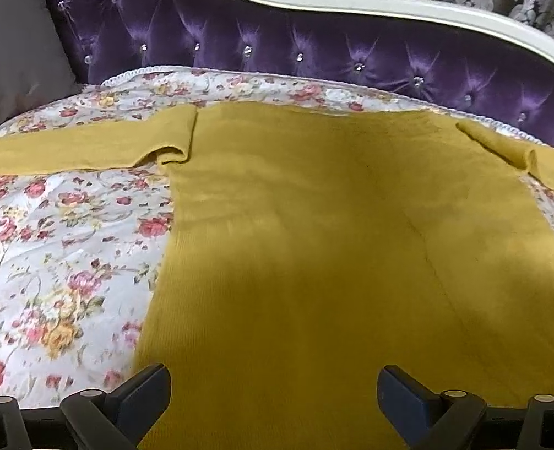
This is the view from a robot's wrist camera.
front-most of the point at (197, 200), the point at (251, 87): the point at (197, 200)
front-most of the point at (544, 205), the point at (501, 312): the point at (501, 312)
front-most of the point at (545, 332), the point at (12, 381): the point at (12, 381)
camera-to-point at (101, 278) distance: 10.2 in
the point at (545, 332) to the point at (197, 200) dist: 11.7 in
